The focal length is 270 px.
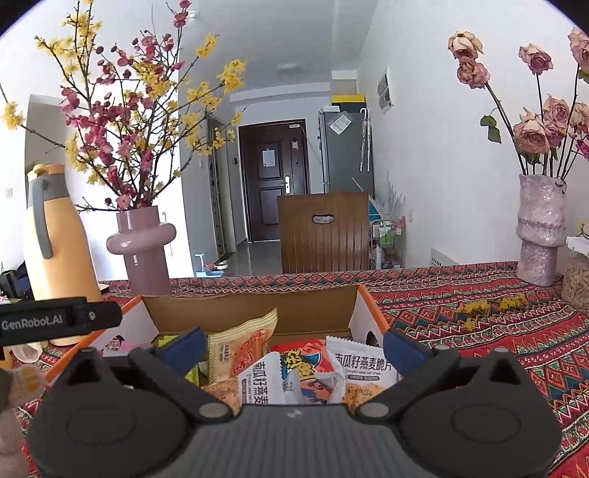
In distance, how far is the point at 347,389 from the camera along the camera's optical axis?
16.8 cm

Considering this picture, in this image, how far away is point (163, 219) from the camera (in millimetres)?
2619

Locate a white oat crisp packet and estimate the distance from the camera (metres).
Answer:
(363, 368), 0.182 metres

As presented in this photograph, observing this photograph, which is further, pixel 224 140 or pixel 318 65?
pixel 318 65

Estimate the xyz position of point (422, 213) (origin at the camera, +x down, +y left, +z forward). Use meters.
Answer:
(-0.315, -0.772, 1.519)

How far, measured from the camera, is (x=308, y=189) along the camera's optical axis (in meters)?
4.547

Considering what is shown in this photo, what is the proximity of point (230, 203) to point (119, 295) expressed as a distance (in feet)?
11.075

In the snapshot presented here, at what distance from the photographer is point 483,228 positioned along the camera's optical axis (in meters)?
0.869

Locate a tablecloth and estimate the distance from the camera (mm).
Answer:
(479, 331), 318 mm

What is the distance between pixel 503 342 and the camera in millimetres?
276

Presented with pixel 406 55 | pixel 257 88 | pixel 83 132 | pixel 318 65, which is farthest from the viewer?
pixel 257 88

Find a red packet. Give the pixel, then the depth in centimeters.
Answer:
(307, 364), 25.7 centimeters

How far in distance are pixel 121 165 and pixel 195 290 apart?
0.312 m

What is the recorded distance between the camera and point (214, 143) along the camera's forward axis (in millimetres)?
597

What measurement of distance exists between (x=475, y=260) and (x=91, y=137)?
4.088ft

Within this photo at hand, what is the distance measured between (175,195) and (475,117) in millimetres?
2616

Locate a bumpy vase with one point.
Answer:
(539, 235)

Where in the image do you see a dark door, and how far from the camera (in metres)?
(272, 180), 4.538 metres

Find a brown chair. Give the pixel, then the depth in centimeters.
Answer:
[324,232], 114.0 centimeters

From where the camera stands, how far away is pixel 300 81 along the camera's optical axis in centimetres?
350.8

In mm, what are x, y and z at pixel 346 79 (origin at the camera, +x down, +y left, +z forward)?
(-2527, -691, 3042)

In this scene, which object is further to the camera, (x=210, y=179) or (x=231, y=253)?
(x=231, y=253)

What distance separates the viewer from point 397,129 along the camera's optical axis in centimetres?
176.7
